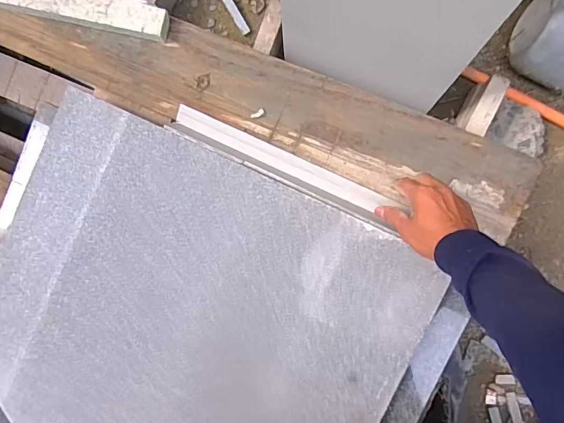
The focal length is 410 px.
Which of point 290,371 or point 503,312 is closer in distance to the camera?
point 503,312

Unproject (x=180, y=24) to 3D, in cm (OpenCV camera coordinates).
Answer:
(-15.3, -28.0, 61.5)

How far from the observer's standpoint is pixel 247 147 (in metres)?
0.600

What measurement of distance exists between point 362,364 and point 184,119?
1.419 feet

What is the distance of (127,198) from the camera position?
0.597m

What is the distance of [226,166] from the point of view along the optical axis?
58.1cm

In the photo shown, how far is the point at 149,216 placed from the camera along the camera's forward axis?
59.4 cm

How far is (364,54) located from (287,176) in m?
0.262

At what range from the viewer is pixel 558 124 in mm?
793

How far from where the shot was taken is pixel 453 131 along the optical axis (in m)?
0.586

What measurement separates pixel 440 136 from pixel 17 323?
2.251 ft

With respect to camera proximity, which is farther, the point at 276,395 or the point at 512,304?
the point at 276,395

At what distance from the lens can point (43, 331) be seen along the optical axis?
2.015ft

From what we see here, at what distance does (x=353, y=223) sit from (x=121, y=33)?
44.5cm

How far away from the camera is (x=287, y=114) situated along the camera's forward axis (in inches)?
23.92

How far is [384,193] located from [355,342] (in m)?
0.212

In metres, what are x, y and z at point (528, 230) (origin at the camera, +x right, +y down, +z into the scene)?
(0.485, 0.037, 0.854)

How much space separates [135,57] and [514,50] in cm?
66.1

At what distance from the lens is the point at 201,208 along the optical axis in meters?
0.588

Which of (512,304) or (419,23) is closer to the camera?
(512,304)

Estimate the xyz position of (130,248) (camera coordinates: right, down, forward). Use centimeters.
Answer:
(-22.6, 5.4, 59.9)
